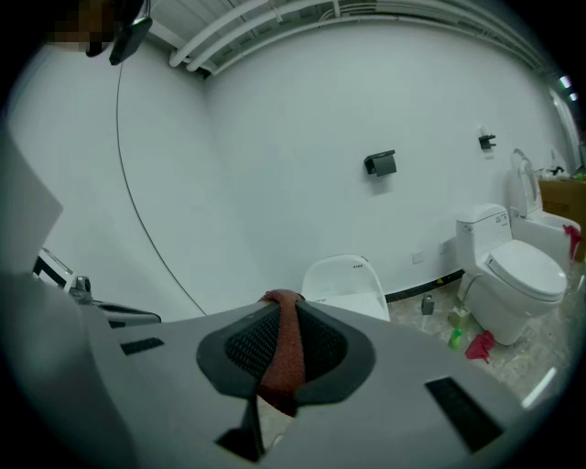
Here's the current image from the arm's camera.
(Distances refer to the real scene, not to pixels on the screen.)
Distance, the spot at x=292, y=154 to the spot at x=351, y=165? 0.397 metres
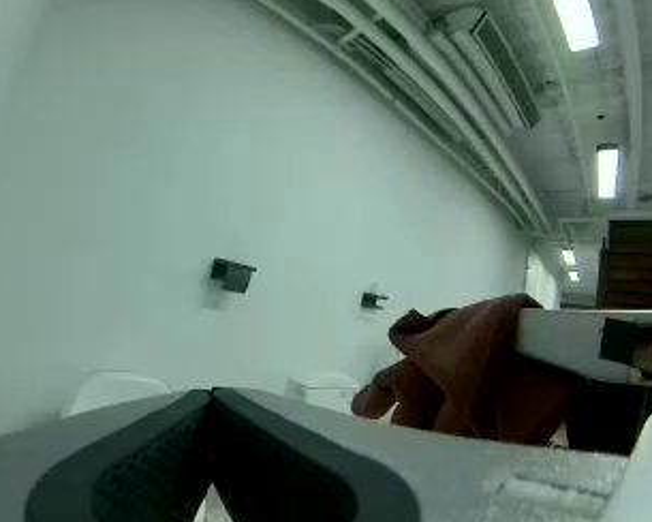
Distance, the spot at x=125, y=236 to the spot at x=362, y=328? 1.639 metres
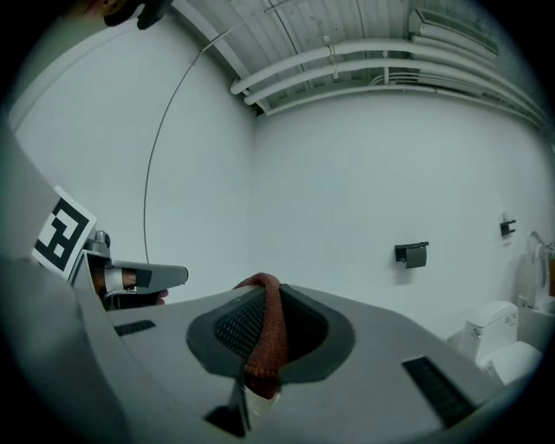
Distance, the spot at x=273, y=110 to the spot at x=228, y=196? 1.058 metres
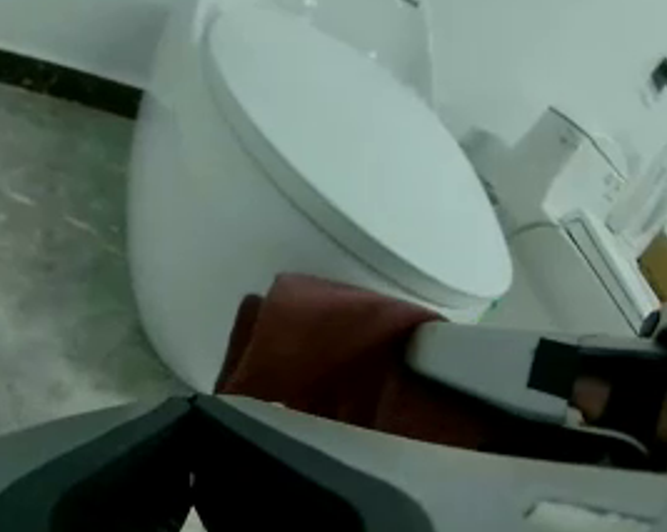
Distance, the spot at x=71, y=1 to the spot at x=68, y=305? 0.668 metres
